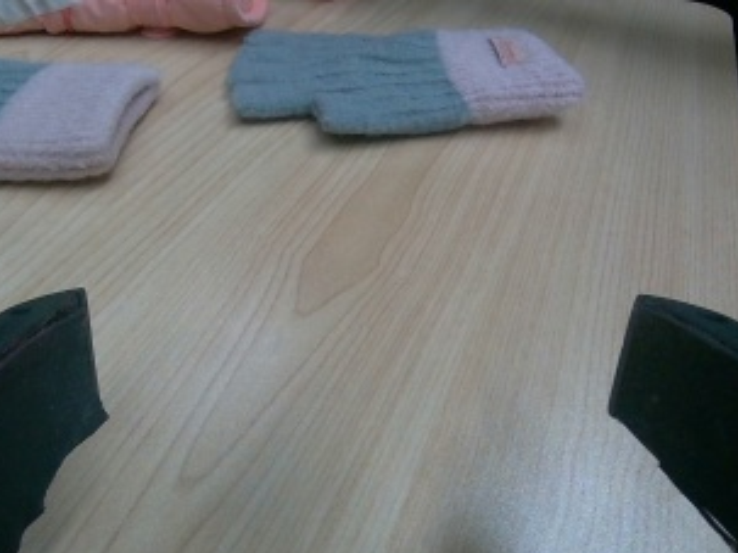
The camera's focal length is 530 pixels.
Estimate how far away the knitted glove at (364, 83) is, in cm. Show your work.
Physical size: about 15.8 cm
Edge pixels: (230, 85), (580, 80)
Size in pixels = sqrt((580 - 230)^2 + (85 - 80)^2) = 350 px
Depth = focal length * physical size / size in pixels = 530 * 15.8 / 350 = 23.9 cm
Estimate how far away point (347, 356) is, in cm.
15.0
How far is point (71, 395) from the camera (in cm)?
8.3
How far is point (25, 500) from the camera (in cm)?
7.2
